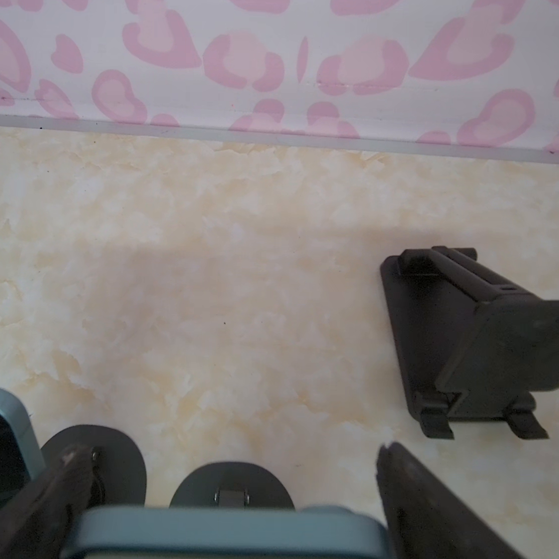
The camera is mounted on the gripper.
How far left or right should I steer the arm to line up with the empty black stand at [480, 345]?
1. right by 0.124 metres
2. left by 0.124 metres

1. right by 0.124 metres

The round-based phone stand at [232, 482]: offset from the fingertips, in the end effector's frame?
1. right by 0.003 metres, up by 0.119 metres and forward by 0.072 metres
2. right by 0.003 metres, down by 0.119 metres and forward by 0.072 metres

2. right by 0.003 metres, down by 0.119 metres and forward by 0.072 metres

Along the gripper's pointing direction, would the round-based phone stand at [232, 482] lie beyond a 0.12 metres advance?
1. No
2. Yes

1. No

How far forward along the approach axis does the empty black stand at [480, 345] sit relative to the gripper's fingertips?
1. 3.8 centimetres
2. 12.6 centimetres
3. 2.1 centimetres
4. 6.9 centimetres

4. 6.9 centimetres

